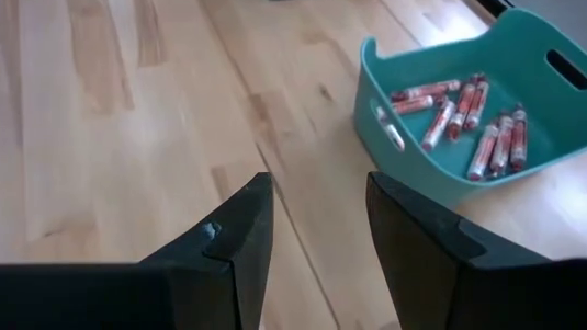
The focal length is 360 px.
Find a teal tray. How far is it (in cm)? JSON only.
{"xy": [544, 76], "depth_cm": 33.7}
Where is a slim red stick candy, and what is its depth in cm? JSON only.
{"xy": [486, 144], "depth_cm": 32.0}
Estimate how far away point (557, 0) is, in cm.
210.7
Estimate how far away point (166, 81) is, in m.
0.336
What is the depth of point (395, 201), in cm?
8.5
